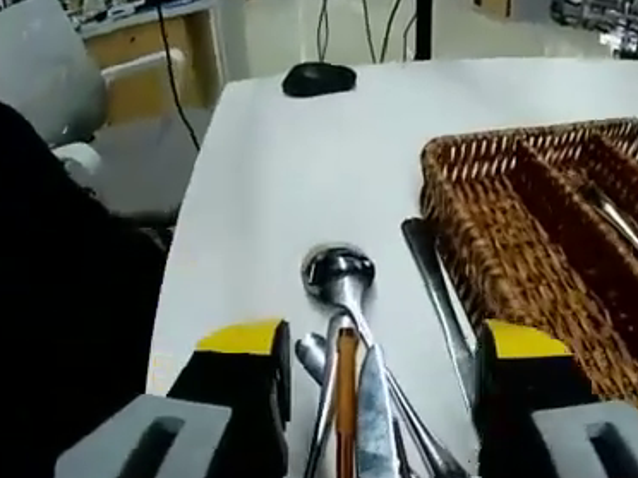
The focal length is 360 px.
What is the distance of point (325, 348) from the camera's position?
0.665 ft

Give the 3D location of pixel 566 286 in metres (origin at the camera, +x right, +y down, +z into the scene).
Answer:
(0.153, 0.038, 0.190)

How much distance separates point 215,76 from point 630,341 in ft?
6.67

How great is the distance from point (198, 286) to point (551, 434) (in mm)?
229

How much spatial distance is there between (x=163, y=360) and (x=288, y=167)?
0.21 metres

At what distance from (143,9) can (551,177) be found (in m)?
2.07

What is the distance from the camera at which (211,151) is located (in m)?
0.37

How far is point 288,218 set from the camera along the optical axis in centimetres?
28.3

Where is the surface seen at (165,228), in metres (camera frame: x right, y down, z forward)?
(-0.330, -0.009, 0.730)

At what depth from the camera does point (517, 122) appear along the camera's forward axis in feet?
1.16

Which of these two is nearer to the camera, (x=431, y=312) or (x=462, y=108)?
(x=431, y=312)

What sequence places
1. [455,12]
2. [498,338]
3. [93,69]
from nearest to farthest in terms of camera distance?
[498,338] → [93,69] → [455,12]

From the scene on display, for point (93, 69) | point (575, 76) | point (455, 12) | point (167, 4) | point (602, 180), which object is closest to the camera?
point (602, 180)

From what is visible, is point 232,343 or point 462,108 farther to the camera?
point 462,108

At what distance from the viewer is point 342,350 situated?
0.639ft

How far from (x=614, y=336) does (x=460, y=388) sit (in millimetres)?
98

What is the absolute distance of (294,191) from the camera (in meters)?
0.31

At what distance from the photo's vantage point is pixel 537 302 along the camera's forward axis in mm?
189

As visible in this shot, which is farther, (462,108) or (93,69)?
(93,69)

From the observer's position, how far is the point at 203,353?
0.323ft

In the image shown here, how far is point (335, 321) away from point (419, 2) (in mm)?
673

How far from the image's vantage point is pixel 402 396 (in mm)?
175

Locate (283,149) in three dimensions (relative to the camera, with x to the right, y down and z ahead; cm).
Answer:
(-3.6, -8.8, 35.4)
